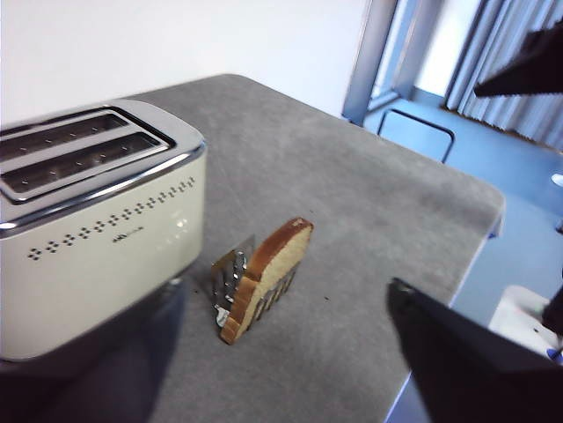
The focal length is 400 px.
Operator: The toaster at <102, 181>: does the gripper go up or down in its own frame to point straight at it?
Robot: down
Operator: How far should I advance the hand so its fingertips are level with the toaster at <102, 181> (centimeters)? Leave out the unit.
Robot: 22.6
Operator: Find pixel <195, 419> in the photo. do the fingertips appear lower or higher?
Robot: higher
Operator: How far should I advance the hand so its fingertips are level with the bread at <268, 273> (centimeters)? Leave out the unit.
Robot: 24.7
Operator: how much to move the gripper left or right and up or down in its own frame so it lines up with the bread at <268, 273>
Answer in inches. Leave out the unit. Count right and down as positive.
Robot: -0.8, 5.0
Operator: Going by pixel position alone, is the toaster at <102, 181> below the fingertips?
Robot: no
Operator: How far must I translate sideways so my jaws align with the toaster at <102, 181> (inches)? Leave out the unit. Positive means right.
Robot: -6.3
